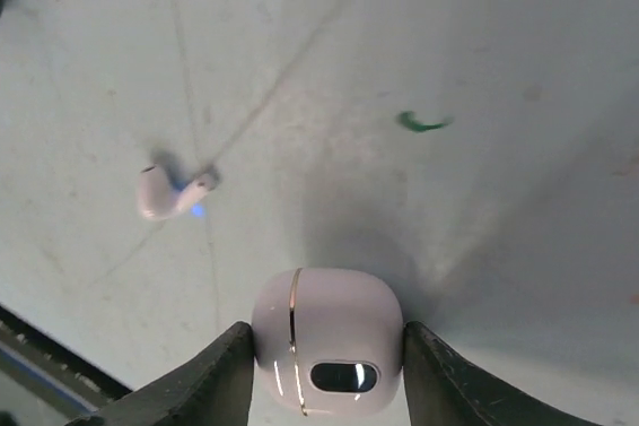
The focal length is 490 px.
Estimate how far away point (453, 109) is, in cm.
10.2
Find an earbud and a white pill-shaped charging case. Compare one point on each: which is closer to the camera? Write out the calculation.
Earbud: at (165, 202), depth ≈ 16.2 cm
White pill-shaped charging case: at (327, 313), depth ≈ 13.5 cm
Comparison: 13.5 < 16.2
Closer to the camera: white pill-shaped charging case
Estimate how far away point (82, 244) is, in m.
0.232
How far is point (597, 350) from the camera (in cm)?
12.1
